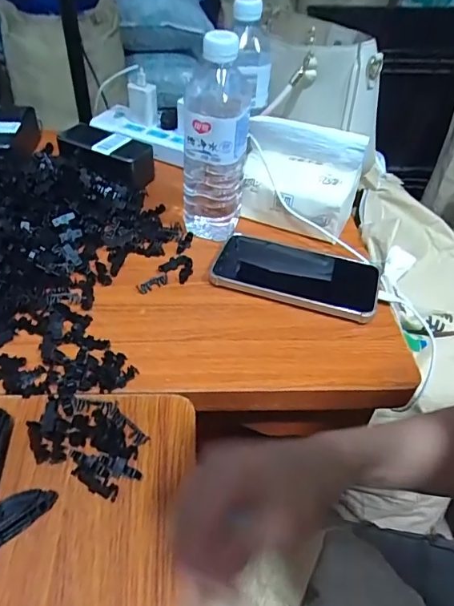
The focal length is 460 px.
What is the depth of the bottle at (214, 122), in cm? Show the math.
Edges: (225, 29), (204, 238)
Real size ≈ 21.9 cm
Size in pixels = sqrt((225 - 204)^2 + (238 - 29)^2) = 210 px
Depth = focal length * real size / size in pixels = 460 * 21.9 / 210 = 48.0 cm
